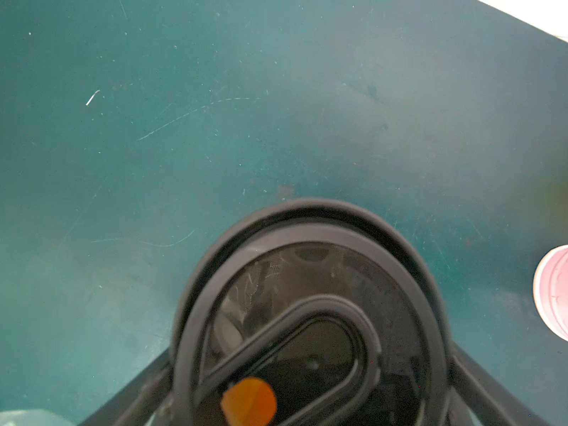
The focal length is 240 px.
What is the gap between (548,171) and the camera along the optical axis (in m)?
0.232

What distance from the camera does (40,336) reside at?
261mm

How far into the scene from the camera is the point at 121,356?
25.2 cm

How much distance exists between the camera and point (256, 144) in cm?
26.2

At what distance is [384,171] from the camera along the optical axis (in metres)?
0.247

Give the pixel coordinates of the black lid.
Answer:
(310,266)

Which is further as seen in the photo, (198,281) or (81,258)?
(81,258)

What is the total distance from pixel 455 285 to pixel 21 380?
0.435 meters

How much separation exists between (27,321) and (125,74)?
0.258m

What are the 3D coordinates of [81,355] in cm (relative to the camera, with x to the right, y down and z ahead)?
(-19.6, 13.0, 25.5)

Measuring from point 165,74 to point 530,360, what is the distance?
474 millimetres

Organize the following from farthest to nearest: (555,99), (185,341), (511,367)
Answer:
1. (555,99)
2. (511,367)
3. (185,341)

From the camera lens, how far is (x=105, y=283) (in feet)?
0.855

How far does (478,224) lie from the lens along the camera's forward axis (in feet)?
0.766

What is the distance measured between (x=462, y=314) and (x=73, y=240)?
15.88 inches

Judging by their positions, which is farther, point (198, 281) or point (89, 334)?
point (89, 334)

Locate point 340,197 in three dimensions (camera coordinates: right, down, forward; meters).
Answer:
(0.061, -0.015, 0.248)

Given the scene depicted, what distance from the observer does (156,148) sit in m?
0.270
